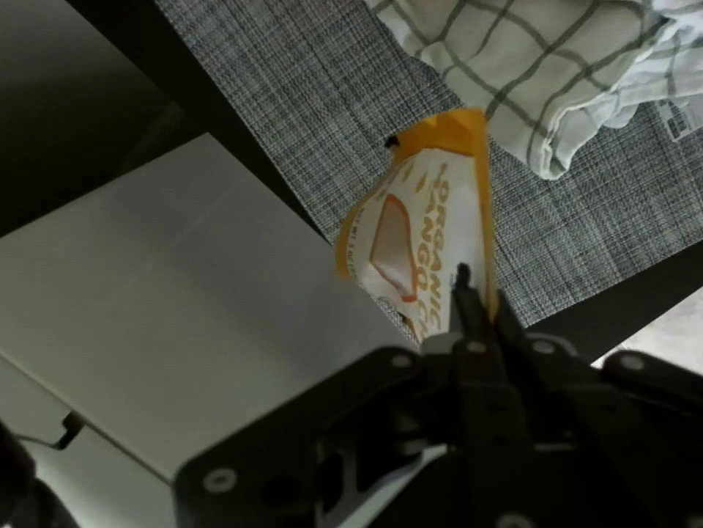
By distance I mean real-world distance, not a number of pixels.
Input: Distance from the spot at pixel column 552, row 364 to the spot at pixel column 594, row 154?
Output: 11.0 inches
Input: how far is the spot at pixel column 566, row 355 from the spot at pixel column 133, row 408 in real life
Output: 14.4 inches
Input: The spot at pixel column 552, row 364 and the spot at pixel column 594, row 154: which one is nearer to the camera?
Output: The spot at pixel column 552, row 364
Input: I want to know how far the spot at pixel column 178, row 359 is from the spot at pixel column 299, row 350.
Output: 4.2 inches
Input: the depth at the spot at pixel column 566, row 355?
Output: 4.8 inches
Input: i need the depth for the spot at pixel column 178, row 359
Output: 17.3 inches
